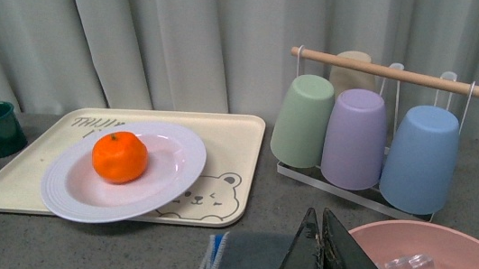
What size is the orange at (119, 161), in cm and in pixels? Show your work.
Physical span ≈ 7.3 cm
Edges: (119, 132), (119, 182)
Span in the image = 182 - 132 = 50 px
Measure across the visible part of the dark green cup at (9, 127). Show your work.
Physical span ≈ 9.0 cm
Edges: (9, 102), (9, 155)
Span in the image = 155 - 102 = 53 px
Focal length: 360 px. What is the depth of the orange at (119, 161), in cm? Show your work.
Distance = focal length * physical span / span in the image = 360 * 7.3 / 50 = 52.6 cm
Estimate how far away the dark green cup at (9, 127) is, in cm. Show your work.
Distance = focal length * physical span / span in the image = 360 * 9.0 / 53 = 61.1 cm
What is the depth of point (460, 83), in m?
0.407
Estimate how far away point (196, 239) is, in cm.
44.3
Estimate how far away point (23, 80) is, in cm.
68.9
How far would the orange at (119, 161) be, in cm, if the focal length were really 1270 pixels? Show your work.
Distance = focal length * physical span / span in the image = 1270 * 7.3 / 50 = 185.4 cm
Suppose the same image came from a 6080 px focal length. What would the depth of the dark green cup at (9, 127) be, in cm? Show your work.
Distance = focal length * physical span / span in the image = 6080 * 9.0 / 53 = 1032.5 cm
